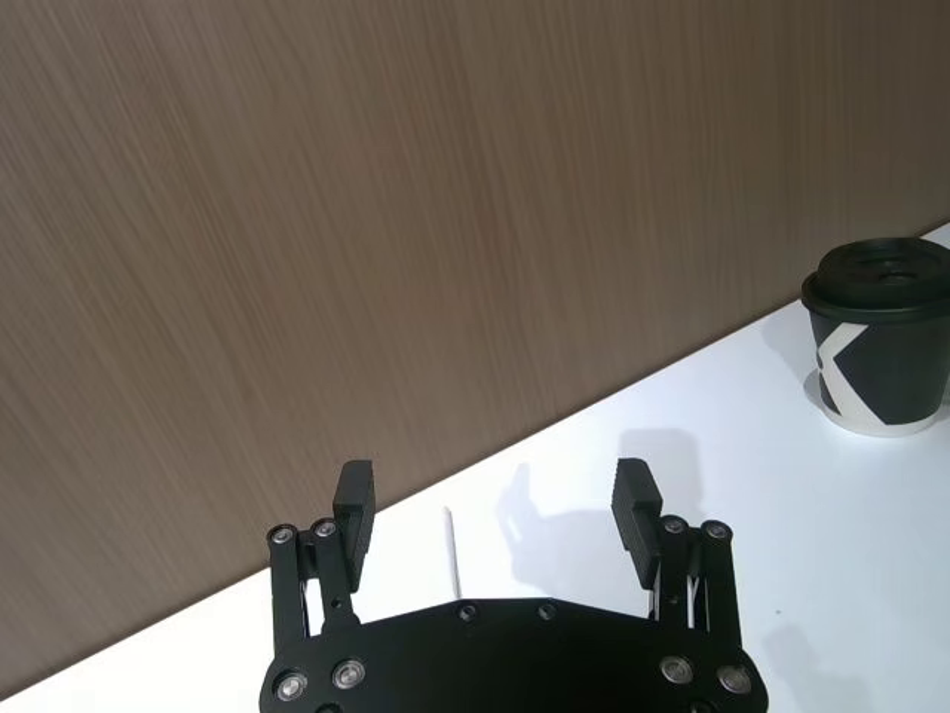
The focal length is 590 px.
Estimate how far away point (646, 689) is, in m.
0.110
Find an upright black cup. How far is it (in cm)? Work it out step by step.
Pixel: (878, 358)
Edge pixels: (875, 239), (875, 435)
Apparent size = 435 − 239 = 196 px
True size ≈ 12.5 cm
Depth = focal length × true size ÷ apparent size = 590 × 12.5 ÷ 196 = 37.6 cm
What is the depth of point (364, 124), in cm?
35.3
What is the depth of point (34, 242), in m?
0.300
